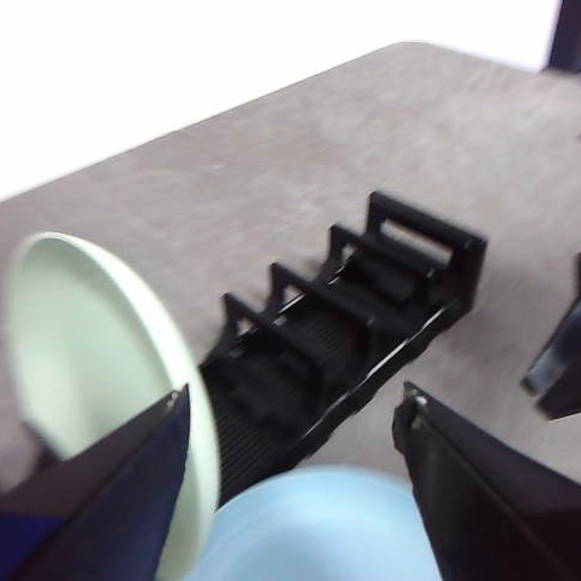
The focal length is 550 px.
which way does the pale green plate at pixel [82, 352] need to move to get to the long black plate rack at pixel [384, 291]? left or right?
right
Which side of the jaws is the light blue plate at pixel [316, 531] on in the picture, left or right?
right
To get to the light blue plate at pixel [316, 531], what vertical direction in the photo does the long black plate rack at pixel [384, 291] need to move in?
down
Moving the pale green plate at pixel [82, 352] toward the light blue plate at pixel [316, 531]: up or down, as seen in the picture?
down
